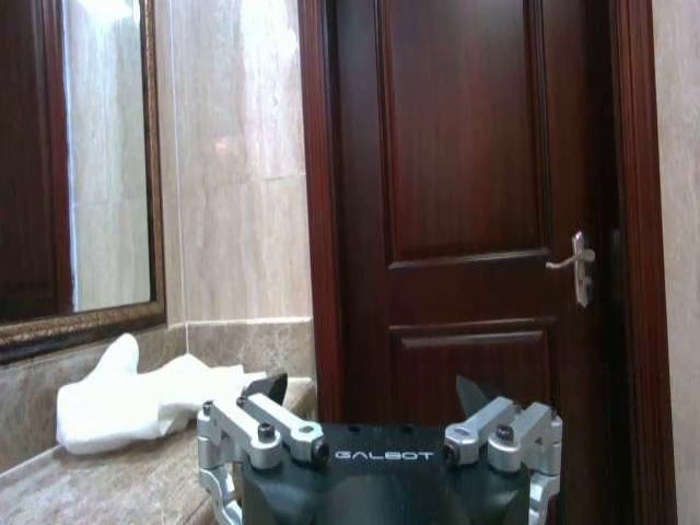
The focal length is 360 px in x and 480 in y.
What's the camera's distance to the spot at pixel 478,32?
1: 0.938 m 2: 0.390 m 3: 0.605 m
=> 1
Estimate the distance that separates the spot at pixel 478,32 and the spot at pixel 505,362.
1: 0.653 m 2: 1.102 m
=> 1
Estimate, in the real 3D scene, the distance from the spot at pixel 658,113 to the spot at pixel 163,144.
1: 1.201 m 2: 5.434 m 3: 2.555 m
=> 1
At what distance from the camera does the spot at pixel 328,55 appear?
1: 0.464 m 2: 0.229 m 3: 1.911 m 4: 0.942 m
=> 4
Does the spot at pixel 447,53 sit beyond the 0.5 m mark from the camera?
1: Yes 2: No
=> 1
How far is it from the spot at pixel 447,53 over to the spot at pixel 328,55?
1: 0.319 m 2: 0.157 m 3: 0.077 m 4: 0.038 m
=> 1
How far does the camera sit from the spot at pixel 505,362?
1: 1.852 m 2: 0.226 m 3: 0.456 m 4: 0.919 m
=> 4
Range to the spot at pixel 163,144?
1: 1.700 m 2: 2.978 m 3: 0.970 m 4: 0.554 m
=> 3
